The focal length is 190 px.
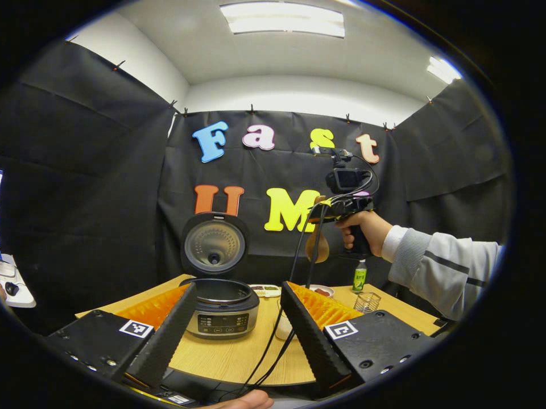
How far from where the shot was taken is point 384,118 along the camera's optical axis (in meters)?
1.357

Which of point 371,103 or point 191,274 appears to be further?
point 371,103

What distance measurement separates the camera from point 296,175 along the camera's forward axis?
109.3 cm

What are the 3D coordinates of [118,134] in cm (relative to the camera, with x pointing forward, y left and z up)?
(63.4, 80.5, 44.0)

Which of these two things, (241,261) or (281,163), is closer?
(241,261)

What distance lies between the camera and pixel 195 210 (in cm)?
100.1

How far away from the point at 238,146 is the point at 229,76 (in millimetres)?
1506

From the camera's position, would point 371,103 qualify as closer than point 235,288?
No

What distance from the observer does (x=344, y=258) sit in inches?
39.73

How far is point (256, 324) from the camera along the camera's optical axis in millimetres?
451

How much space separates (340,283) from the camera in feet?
3.201

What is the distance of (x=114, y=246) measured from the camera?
0.647 metres

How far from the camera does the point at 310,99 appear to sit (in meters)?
1.590

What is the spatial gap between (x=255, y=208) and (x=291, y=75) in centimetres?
194.9

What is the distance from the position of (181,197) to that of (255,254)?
1.939 ft

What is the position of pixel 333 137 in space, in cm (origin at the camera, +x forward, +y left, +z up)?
(114.5, -43.3, 52.8)

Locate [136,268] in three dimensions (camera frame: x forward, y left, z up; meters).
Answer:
(0.764, 0.767, -0.429)

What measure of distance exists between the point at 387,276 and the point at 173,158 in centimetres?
164.1

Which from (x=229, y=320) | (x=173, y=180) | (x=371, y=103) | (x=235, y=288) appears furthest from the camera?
(x=371, y=103)

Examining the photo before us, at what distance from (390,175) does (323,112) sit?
74.6cm

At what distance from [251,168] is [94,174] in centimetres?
89.7

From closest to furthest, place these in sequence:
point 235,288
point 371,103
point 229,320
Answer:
point 229,320 < point 235,288 < point 371,103

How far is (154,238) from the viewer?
93.2 cm
